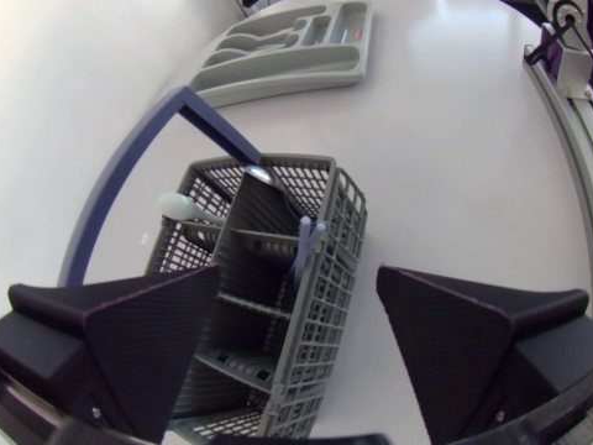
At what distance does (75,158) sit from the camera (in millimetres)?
509

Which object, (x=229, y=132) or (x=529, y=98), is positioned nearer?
(x=229, y=132)

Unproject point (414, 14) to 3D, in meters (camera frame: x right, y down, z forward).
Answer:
(0.239, -0.413, 0.411)

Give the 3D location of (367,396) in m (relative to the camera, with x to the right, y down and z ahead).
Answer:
(0.064, 0.160, 0.215)

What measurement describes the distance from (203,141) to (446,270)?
43.4cm

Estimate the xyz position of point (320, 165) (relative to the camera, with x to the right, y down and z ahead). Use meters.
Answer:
(0.017, -0.041, 0.197)

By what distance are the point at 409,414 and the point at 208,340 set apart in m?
0.18

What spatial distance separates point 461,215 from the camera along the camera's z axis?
0.25 meters

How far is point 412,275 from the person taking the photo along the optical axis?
8.8 centimetres

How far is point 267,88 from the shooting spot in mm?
415

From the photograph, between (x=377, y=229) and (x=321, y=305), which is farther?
(x=377, y=229)

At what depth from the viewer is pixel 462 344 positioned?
0.190ft

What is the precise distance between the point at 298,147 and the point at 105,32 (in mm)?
687

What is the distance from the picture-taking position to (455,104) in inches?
11.73

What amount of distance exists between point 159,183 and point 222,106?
190 mm

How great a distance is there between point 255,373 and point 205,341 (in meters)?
0.04

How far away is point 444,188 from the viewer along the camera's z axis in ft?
0.87

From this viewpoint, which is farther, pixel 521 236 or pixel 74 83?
pixel 74 83

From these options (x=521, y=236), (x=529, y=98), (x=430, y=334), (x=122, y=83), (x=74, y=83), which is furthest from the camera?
(x=122, y=83)

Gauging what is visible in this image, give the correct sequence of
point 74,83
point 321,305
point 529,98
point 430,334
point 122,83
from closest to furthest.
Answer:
point 430,334, point 321,305, point 529,98, point 74,83, point 122,83

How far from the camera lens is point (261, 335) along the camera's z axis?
0.26m

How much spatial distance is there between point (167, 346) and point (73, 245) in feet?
0.26

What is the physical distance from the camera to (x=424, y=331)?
77mm
